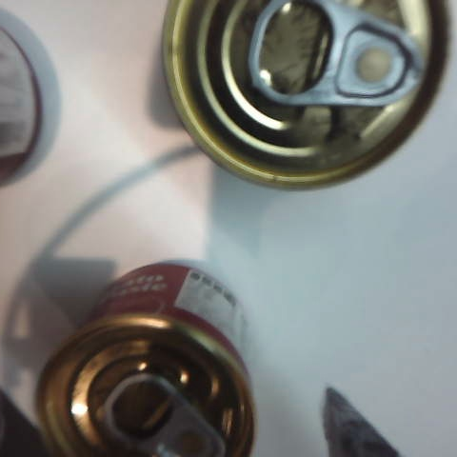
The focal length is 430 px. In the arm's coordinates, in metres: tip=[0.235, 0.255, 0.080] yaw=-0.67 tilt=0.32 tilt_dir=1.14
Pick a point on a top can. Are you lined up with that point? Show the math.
Top can: at (298, 92)
Spot straight below the gripper: (168, 377)
Offset right in the picture ≈ 0.025 m
Offset up in the picture ≈ 0.065 m
Picture right, in the arm's axes = (cos(yaw), sin(yaw)) = (cos(-0.67), sin(-0.67)) = (0.784, -0.621)
Picture up, in the arm's axes = (-sin(yaw), cos(yaw)) = (0.621, 0.784)
Move = offset right × picture right + offset up × picture up = 0.025 × (0.784, -0.621) + 0.065 × (0.621, 0.784) = (0.060, 0.035) m
New position = tip + move = (0.235, 0.255) + (0.060, 0.035) = (0.295, 0.290) m
Distance to move = √(0.060² + 0.035²) = 0.069 m
Lined up (within 0.02 m)? 0.069 ≥ 0.02, so no
